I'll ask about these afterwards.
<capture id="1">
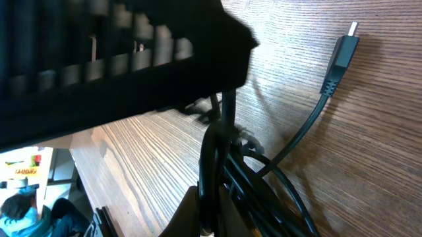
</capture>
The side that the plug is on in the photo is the right.
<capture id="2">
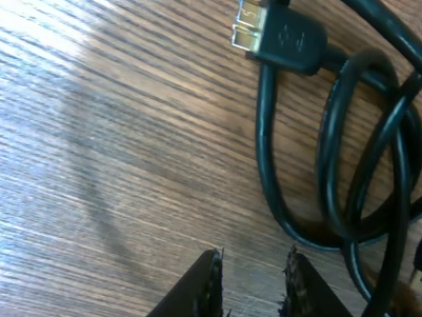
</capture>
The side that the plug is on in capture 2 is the right.
